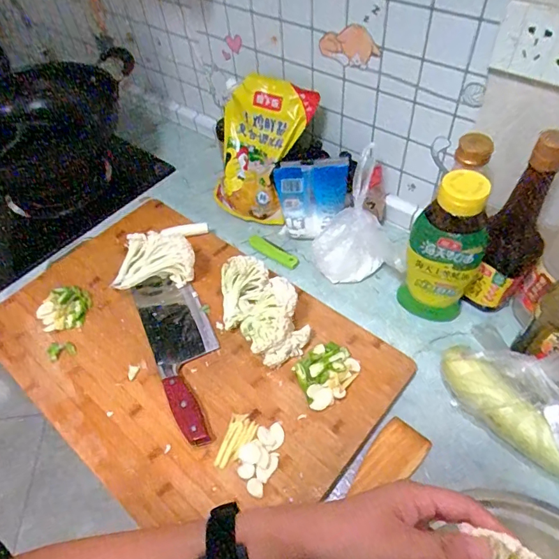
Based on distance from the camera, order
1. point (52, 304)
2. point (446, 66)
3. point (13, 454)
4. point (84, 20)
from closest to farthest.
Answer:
point (446, 66)
point (52, 304)
point (84, 20)
point (13, 454)

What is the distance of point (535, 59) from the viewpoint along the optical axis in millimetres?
487

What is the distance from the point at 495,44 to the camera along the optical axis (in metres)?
0.504

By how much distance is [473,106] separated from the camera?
0.577m

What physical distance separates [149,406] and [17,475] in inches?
43.33

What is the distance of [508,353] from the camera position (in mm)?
512

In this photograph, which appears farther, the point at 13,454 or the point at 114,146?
the point at 13,454

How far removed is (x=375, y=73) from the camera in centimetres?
64.3

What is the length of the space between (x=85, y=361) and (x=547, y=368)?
0.585 meters

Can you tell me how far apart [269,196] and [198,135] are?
37.4 centimetres

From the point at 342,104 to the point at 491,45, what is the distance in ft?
0.795

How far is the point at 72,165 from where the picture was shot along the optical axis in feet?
3.030

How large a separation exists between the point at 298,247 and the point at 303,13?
359 millimetres

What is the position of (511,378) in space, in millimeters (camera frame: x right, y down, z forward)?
(265, 112, 505)

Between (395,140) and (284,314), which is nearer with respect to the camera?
(284,314)

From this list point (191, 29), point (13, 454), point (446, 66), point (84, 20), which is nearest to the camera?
point (446, 66)

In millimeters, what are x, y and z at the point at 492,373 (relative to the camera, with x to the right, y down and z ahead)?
(251, 111, 521)

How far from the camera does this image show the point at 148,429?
559 millimetres

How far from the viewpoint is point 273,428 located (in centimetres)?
54.5

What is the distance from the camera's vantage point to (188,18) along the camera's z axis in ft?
2.654

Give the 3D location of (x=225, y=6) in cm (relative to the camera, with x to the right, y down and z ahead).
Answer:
(-9.1, -46.1, 74.7)

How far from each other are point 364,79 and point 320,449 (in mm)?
523
